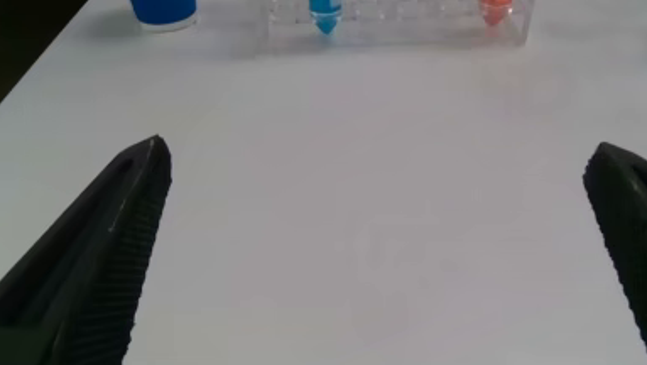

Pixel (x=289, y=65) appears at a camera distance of 0.460 m.
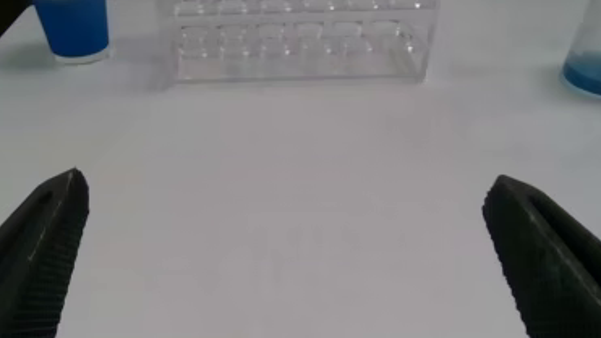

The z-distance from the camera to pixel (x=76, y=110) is 0.435 m.
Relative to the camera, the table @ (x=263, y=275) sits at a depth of 0.294 m.
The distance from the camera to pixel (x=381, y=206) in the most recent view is 0.351 m.
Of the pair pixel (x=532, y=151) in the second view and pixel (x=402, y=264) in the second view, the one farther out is pixel (x=532, y=151) in the second view.
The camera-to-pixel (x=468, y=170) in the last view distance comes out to 0.388 m.
